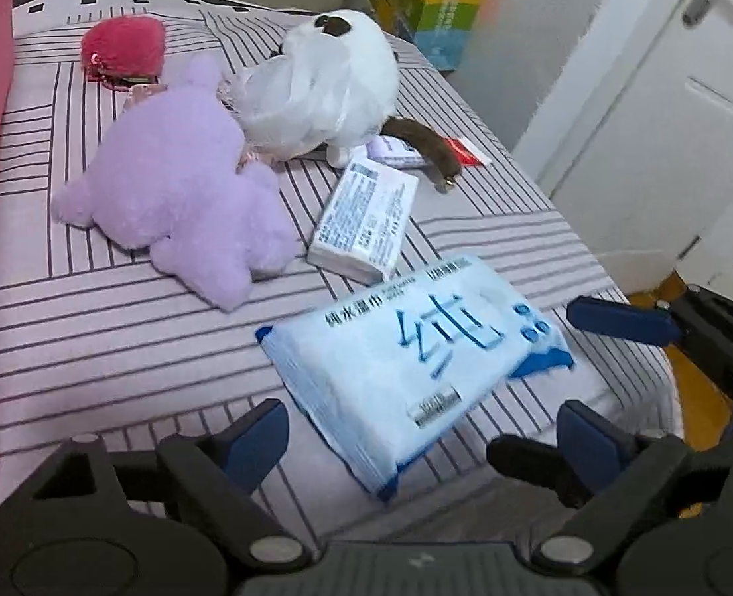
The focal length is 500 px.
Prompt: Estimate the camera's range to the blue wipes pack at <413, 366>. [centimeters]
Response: 18.8 cm.

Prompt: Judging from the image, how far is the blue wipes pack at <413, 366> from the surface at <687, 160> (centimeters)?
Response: The distance is about 104.4 cm.

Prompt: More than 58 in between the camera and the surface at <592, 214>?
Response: Nope.

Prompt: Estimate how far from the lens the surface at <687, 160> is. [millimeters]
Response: The camera is 900 mm from the surface at <687, 160>.

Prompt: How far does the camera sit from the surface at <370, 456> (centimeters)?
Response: Its depth is about 16.6 cm.

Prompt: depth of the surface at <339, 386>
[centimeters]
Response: The surface at <339, 386> sits about 17.7 cm away.

